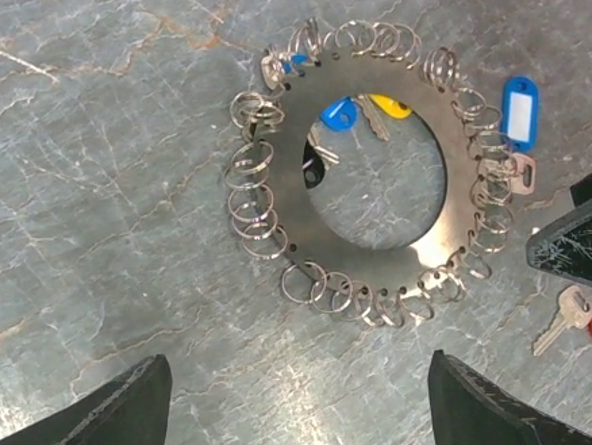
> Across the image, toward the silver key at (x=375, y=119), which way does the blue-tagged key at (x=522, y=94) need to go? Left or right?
left
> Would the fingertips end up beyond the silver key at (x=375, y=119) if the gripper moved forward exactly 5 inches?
nope
